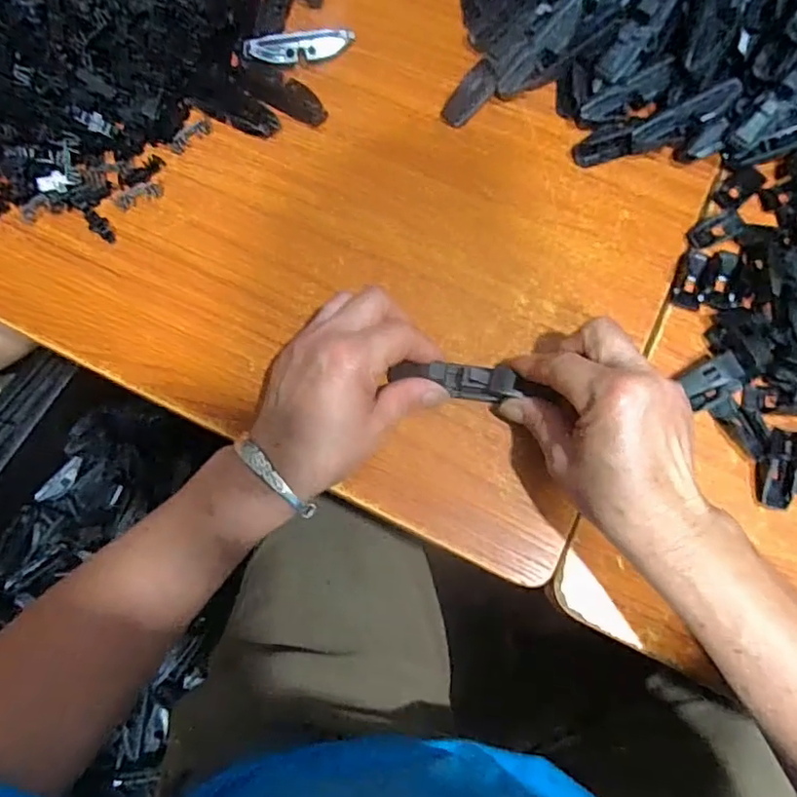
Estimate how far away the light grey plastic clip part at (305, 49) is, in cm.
43.2
